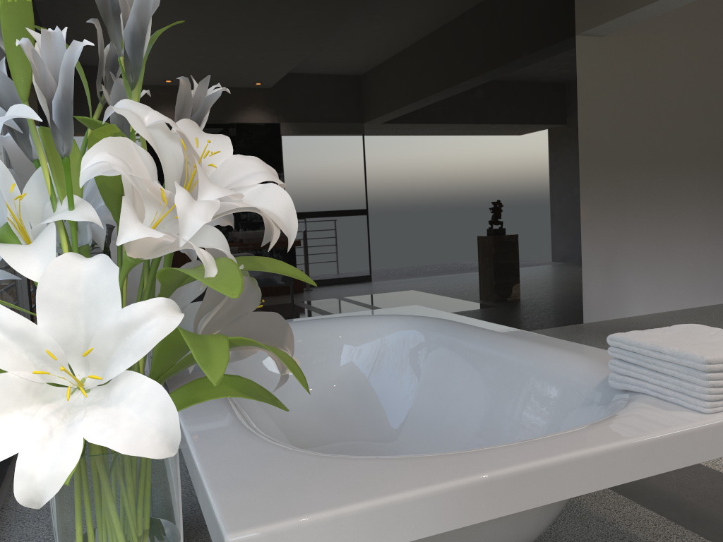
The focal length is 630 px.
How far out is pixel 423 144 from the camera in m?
4.50

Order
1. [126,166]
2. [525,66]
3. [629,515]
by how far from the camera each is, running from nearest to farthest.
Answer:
[126,166] → [629,515] → [525,66]

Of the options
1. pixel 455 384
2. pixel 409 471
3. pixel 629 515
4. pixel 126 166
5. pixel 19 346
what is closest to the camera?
pixel 19 346

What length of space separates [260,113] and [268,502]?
11.0 feet

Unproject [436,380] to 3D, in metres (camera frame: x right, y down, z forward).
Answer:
(0.31, 0.47, 2.57)

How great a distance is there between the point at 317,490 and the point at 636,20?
470 centimetres

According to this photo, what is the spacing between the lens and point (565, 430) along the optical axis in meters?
1.31

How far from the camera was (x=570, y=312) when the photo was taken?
5.08 m

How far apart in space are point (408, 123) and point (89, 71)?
2087 millimetres

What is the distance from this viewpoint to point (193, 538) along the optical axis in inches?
77.0

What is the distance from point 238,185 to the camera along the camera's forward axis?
67cm

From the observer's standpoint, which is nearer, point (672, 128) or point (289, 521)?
point (289, 521)

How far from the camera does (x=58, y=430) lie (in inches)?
20.7

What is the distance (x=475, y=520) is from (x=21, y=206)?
88 centimetres

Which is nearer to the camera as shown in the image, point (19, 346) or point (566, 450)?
point (19, 346)

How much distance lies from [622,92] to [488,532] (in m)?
4.67

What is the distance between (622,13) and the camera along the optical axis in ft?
14.8

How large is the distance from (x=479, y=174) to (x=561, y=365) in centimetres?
293

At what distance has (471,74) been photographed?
463 centimetres

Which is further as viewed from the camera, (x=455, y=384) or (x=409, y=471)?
(x=455, y=384)

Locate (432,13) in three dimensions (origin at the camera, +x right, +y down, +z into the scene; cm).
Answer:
(51, -180, 448)

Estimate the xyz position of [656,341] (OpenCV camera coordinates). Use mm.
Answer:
(710, 186, 1505)

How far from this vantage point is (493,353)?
2.28 m
